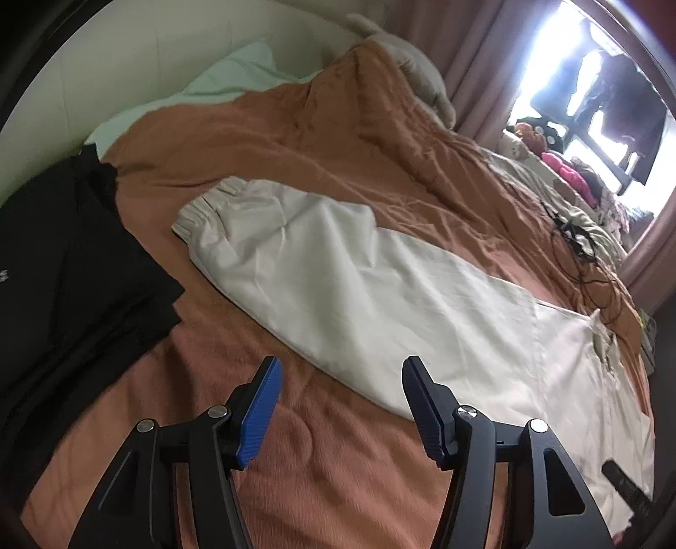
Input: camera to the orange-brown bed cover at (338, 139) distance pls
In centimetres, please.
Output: 47 centimetres
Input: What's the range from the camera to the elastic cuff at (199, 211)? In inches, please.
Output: 9 inches
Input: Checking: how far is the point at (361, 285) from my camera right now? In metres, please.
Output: 0.25 metres
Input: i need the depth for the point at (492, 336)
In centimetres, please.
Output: 27 centimetres
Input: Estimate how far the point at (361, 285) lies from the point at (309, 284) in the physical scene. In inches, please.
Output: 2 inches
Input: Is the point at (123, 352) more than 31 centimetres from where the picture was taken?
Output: no
